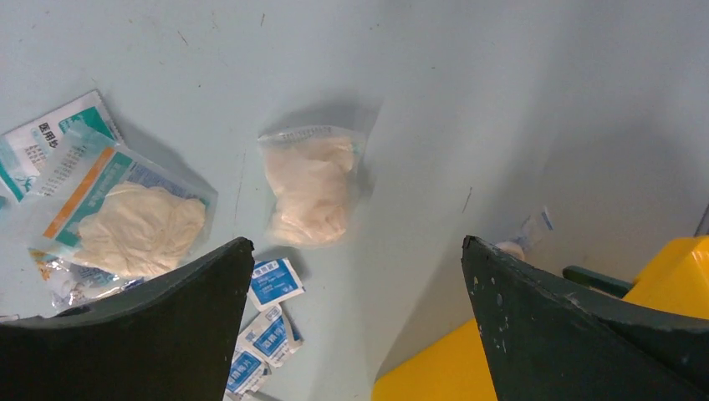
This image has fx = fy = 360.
How far back from the lens is pixel (x=506, y=288), in cm?
10.5

How far off is the kit at pixel (x=445, y=368) from pixel (x=336, y=377), in cm?
10.7

What depth would a depth sensor at the camera report for pixel (x=142, y=264), in cm?
28.6

what is distance between pixel (x=676, y=275) and pixel (x=170, y=88)
Use cm.
42.7

I need to know: is pixel (x=122, y=162) nearer the camera than pixel (x=336, y=377) is? Write 1 for yes and 0 for no.
1

What depth would a depth sensor at the camera report for the kit at pixel (x=445, y=368), in cm?
29.7

Give me the direct distance from pixel (x=217, y=37) to pixel (x=506, y=288). Use cm.
29.9

